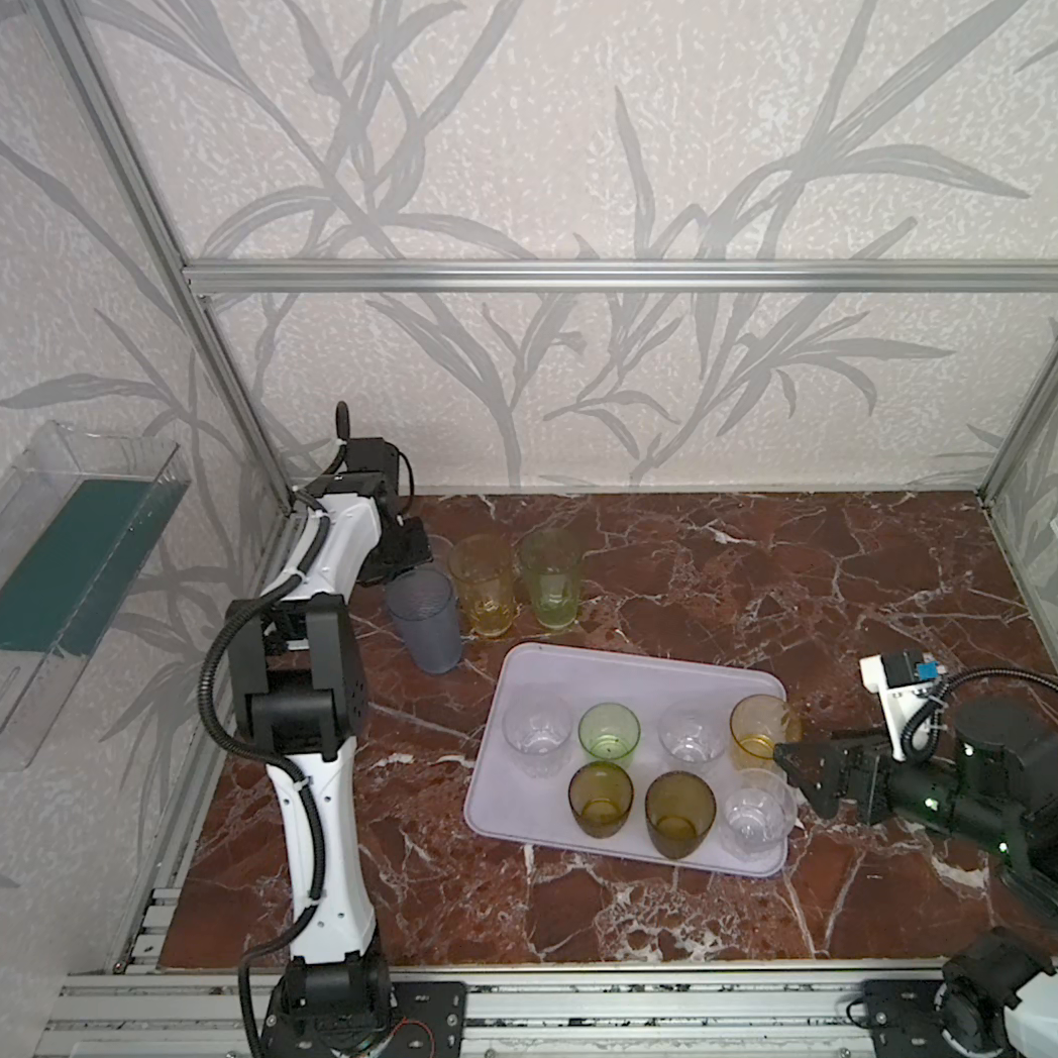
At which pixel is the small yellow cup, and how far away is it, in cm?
(753, 733), 92.9 cm
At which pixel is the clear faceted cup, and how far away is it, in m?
(538, 722), 0.898 m
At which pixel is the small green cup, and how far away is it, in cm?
(607, 730), 93.0 cm
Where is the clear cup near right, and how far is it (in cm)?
(692, 737), 95.5 cm
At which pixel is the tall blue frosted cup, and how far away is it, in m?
(428, 614), 0.915 m
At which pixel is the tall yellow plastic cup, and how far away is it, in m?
(490, 589), 0.998 m
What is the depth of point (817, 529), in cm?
119.8
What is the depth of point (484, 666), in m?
1.030
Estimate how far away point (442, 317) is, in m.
1.036
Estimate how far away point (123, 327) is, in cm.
88.8
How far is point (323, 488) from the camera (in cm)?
77.8
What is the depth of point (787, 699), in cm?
98.1
